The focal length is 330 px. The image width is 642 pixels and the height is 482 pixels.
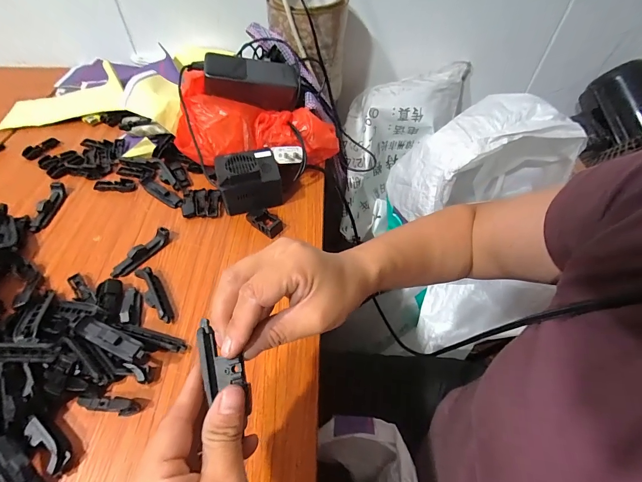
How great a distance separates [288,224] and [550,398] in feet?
1.026

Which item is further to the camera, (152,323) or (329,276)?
(152,323)

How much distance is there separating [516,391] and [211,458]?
7.83 inches

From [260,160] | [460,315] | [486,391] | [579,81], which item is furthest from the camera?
[579,81]

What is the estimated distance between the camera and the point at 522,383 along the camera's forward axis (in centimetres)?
22.6

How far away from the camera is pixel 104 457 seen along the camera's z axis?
0.869ft

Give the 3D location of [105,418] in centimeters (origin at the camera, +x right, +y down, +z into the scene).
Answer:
(-18.4, 15.1, 28.1)

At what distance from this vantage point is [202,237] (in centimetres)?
41.6

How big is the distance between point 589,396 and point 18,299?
1.586 ft

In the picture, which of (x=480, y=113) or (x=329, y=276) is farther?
(x=480, y=113)

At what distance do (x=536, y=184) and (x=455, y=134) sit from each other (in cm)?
31.1

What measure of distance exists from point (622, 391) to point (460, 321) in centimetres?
45.4

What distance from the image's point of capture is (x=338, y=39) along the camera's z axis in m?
0.572

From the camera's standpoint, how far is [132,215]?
428 millimetres

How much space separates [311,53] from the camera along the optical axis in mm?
524

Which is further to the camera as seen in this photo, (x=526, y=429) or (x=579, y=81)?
(x=579, y=81)

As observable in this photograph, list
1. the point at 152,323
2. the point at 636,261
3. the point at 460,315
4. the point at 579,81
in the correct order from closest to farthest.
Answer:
1. the point at 636,261
2. the point at 152,323
3. the point at 460,315
4. the point at 579,81

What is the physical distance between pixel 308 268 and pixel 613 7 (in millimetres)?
806

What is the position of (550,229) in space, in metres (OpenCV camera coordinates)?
(0.173, -0.009, 0.248)

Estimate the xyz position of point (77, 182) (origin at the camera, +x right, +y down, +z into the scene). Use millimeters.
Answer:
(-343, -83, 465)

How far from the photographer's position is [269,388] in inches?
11.68

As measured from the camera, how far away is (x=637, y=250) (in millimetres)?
188

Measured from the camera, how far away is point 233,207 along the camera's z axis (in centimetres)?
41.9
